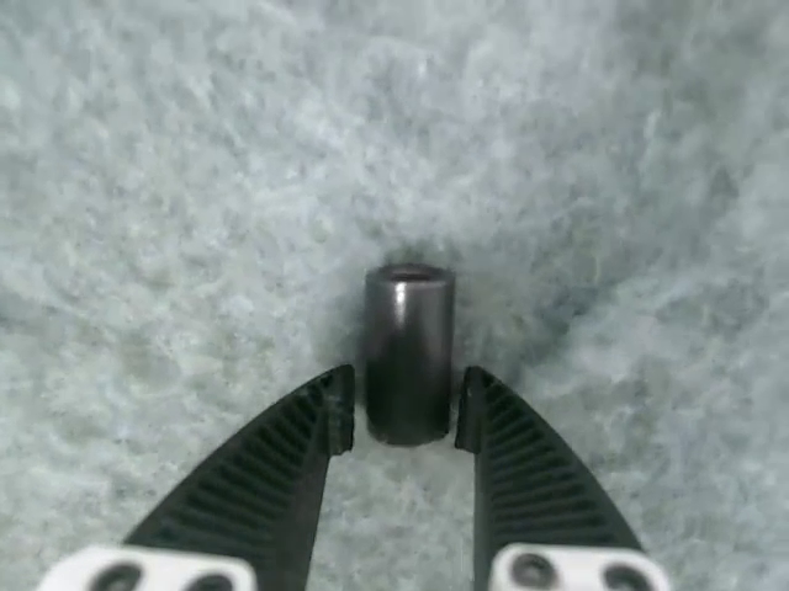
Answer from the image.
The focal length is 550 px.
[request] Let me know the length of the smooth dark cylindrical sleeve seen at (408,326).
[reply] Looks like 3.7 cm.
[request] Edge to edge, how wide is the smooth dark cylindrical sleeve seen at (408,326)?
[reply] Best guess: 1.8 cm.
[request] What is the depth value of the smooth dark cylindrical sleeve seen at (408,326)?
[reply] It's 10.5 cm away.
